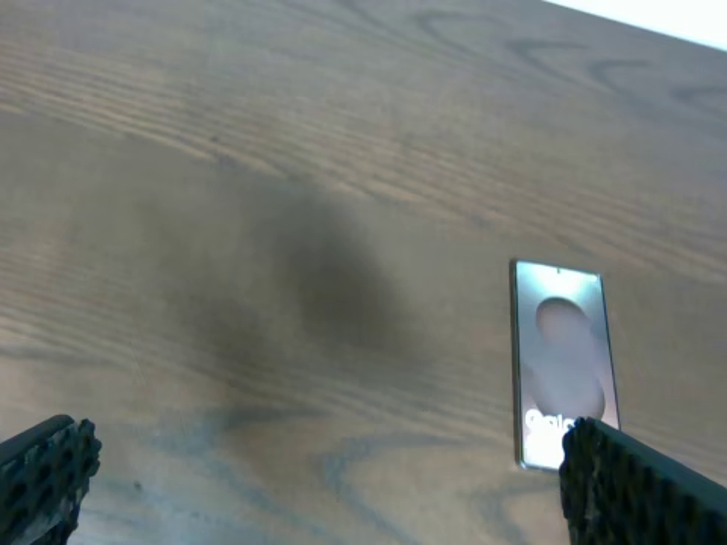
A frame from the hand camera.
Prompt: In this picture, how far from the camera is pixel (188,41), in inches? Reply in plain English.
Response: The distance between the lens and pixel (188,41) is 17.8 inches.

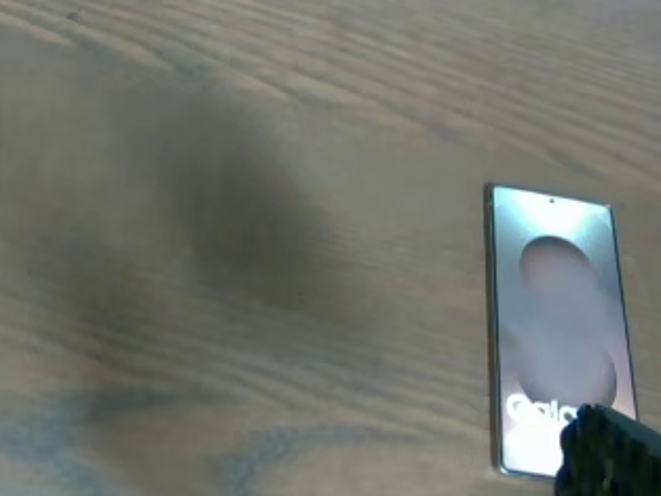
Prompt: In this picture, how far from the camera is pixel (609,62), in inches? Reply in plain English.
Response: The distance between the lens and pixel (609,62) is 19.6 inches.

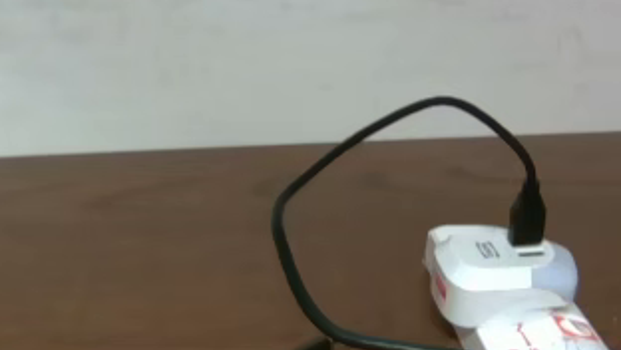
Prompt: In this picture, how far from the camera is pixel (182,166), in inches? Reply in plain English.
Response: The distance between the lens and pixel (182,166) is 23.0 inches.

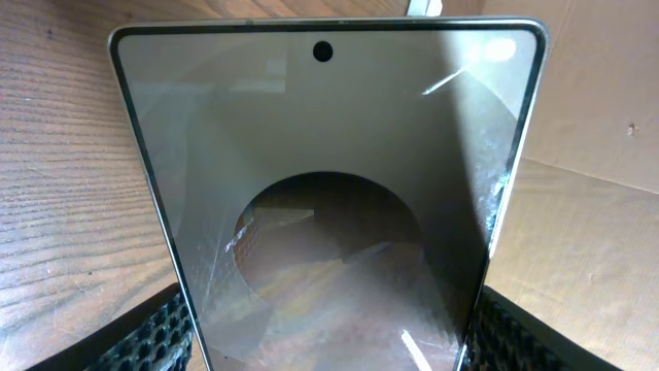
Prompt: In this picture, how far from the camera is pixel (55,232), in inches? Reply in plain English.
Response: The distance between the lens and pixel (55,232) is 7.1 inches.

